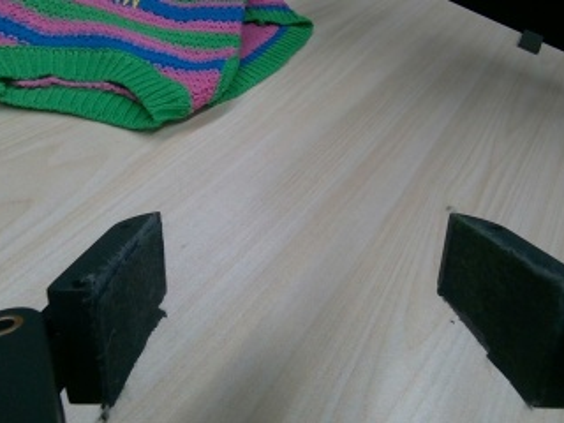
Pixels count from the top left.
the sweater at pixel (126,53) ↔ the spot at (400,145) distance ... 18 cm
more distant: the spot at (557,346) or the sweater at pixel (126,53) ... the sweater at pixel (126,53)
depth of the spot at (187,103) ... 21 cm
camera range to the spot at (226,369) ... 14 cm
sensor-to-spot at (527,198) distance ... 24 cm
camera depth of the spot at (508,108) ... 30 cm
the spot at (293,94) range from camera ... 26 cm
